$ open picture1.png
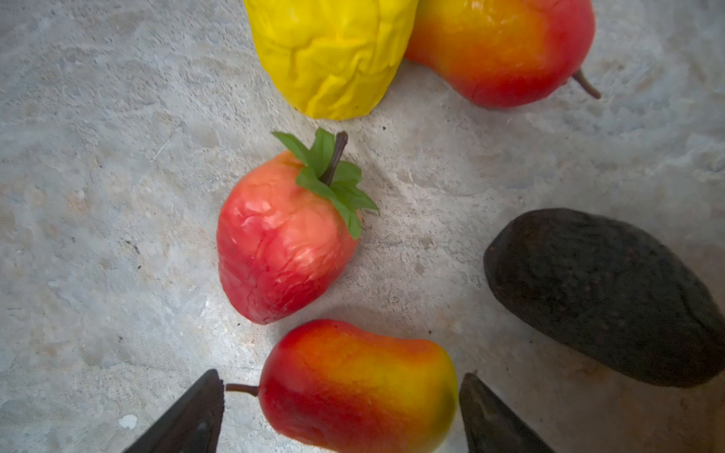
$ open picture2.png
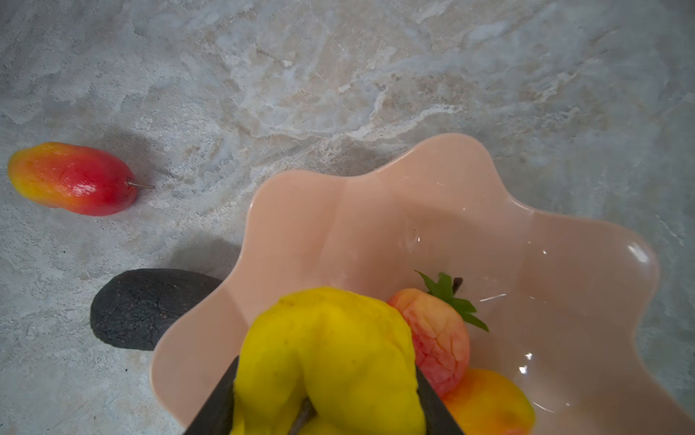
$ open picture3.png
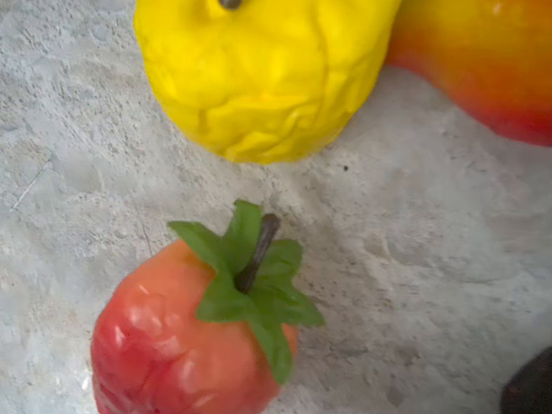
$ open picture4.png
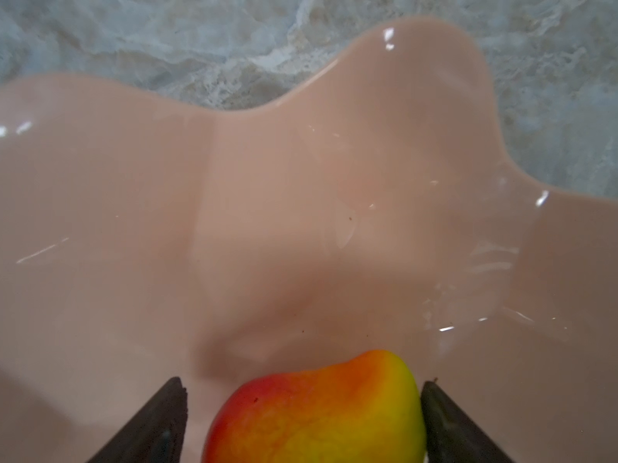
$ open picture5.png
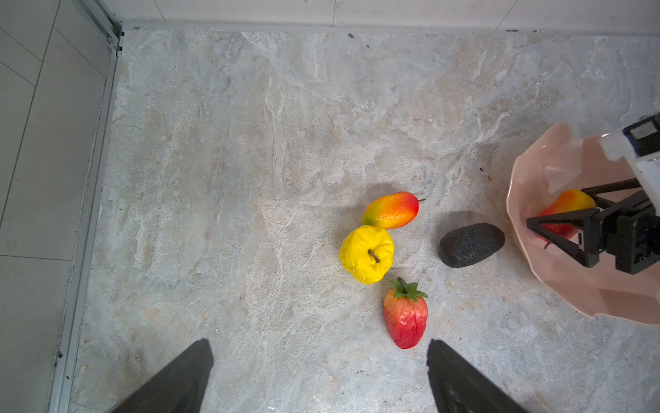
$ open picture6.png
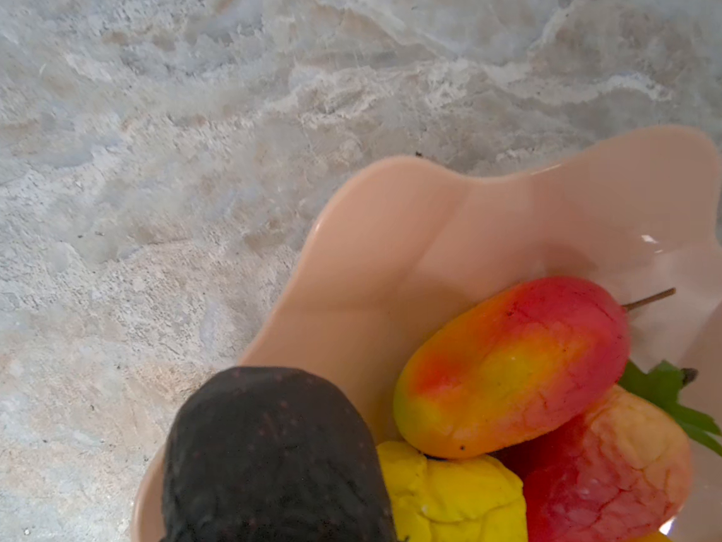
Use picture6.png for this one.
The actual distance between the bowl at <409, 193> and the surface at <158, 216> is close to 10.0 cm.
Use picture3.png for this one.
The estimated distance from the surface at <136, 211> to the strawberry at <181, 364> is 7.1 cm.
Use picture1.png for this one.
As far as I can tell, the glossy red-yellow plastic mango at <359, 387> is 9.1 cm from the camera.
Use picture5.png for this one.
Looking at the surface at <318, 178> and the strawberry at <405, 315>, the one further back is the surface at <318, 178>.
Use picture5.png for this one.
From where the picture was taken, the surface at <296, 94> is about 37.0 cm away.
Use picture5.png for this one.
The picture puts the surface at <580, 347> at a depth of 32.3 cm.
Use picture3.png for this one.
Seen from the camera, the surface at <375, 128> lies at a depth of 14.9 cm.
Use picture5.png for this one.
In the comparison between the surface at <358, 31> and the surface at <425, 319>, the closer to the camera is the surface at <425, 319>.
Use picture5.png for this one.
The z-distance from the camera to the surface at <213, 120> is 35.0 cm.
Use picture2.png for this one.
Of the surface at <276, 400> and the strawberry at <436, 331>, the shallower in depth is the surface at <276, 400>.
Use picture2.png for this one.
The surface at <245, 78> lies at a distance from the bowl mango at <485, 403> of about 26.4 cm.
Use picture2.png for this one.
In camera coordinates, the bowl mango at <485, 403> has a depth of 11.7 cm.
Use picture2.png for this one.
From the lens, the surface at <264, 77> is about 20.7 cm away.
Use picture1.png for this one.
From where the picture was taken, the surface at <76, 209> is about 13.9 cm away.
